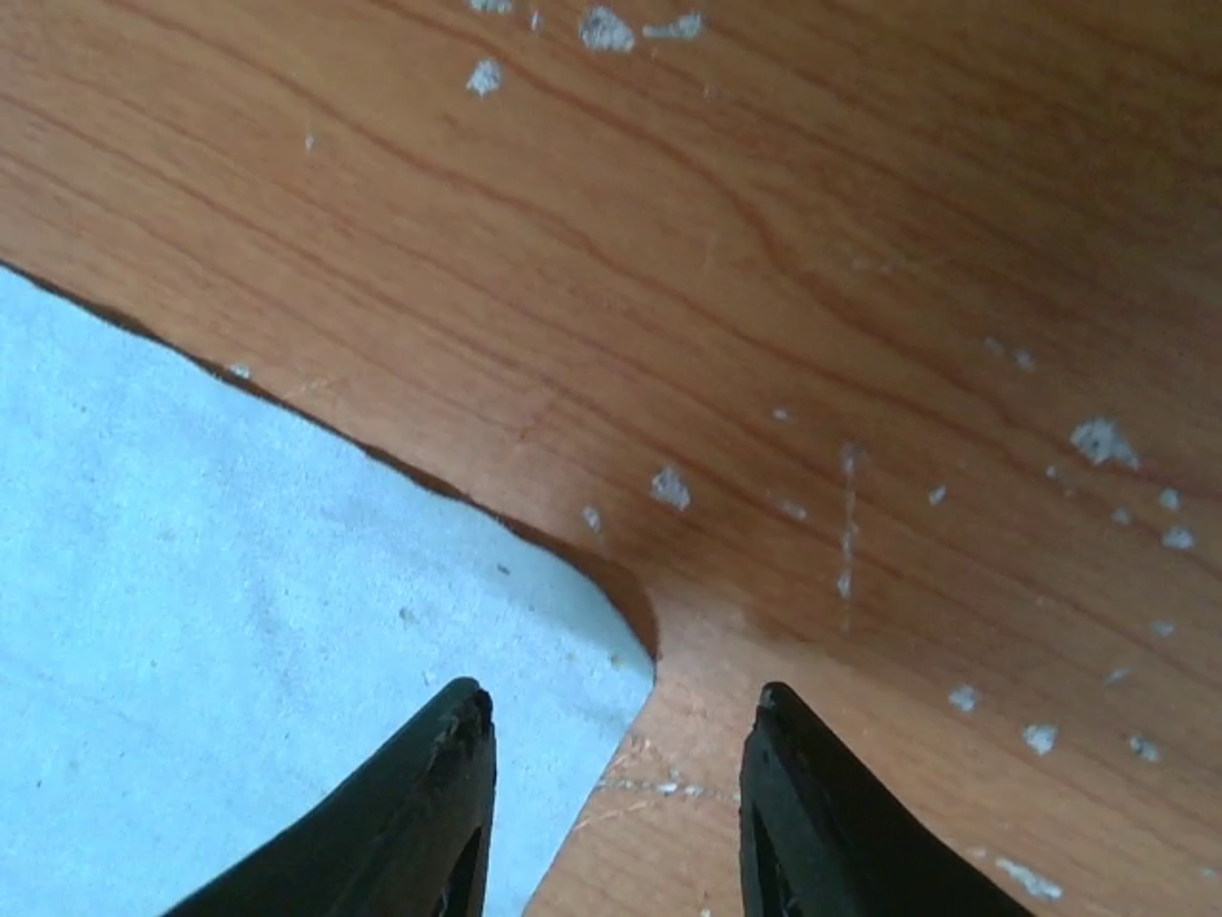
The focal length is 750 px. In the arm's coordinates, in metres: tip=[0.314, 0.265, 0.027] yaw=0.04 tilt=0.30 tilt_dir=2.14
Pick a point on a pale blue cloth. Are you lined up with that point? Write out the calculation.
Pale blue cloth: at (235, 600)
Spot straight below the gripper: (640, 646)
Error right in the picture ≈ -0.067 m
Error up in the picture ≈ 0.004 m
Picture right, in the arm's axes = (cos(yaw), sin(yaw)) = (cos(0.04), sin(0.04)) = (0.999, 0.040)
Picture up, in the arm's axes = (-sin(yaw), cos(yaw)) = (-0.040, 0.999)
Move = error right × picture right + error up × picture up = -0.067 × (0.999, 0.040) + 0.004 × (-0.040, 0.999) = (-0.067, 0.001) m
New position = tip + move = (0.314, 0.265) + (-0.067, 0.001) = (0.247, 0.266) m
Length of the move = √((-0.067)² + 0.001²) = 0.067 m
Lined up (within 0.02 m)? 0.067 ≥ 0.02, so no
